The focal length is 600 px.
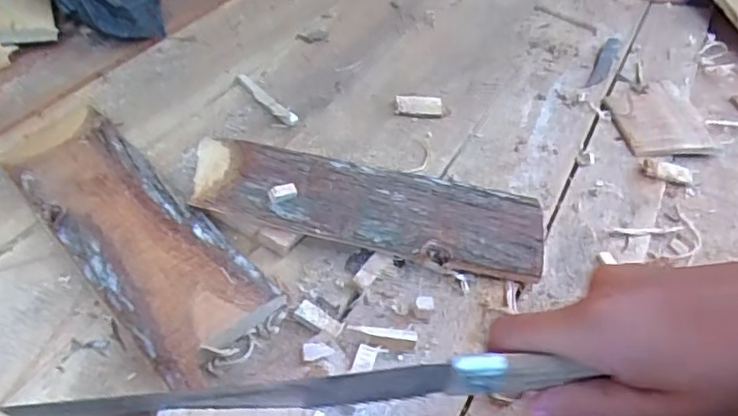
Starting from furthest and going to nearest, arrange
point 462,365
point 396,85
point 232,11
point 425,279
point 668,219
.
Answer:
point 232,11 → point 396,85 → point 668,219 → point 425,279 → point 462,365

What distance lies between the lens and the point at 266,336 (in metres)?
0.364

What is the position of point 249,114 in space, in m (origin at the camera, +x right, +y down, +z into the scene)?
(-0.106, -0.083, 0.527)

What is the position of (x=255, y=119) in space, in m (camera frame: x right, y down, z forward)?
(-0.099, -0.077, 0.522)

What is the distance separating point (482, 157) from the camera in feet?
1.656

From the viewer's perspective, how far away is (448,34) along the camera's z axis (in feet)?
2.064

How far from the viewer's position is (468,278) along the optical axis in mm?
405

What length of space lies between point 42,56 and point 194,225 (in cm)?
26.8

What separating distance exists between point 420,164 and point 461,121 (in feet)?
0.235

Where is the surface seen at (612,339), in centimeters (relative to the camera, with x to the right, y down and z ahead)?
(9.0, 4.9, 22.0)

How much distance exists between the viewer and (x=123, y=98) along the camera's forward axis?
51.5 cm

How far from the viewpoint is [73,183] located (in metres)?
0.416

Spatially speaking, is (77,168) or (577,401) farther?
(77,168)

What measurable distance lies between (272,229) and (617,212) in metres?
0.271

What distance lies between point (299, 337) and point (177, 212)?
0.122 metres

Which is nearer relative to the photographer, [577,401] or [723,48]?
[577,401]

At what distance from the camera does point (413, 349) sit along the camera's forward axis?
36.4 cm

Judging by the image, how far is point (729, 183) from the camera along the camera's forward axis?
1.674 ft

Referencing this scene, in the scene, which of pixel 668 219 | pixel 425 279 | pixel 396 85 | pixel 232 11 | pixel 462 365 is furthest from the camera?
pixel 232 11

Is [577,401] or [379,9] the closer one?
[577,401]

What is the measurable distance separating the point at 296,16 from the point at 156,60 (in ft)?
0.529

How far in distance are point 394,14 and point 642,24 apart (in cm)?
28.2

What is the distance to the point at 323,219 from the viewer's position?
1.338 feet
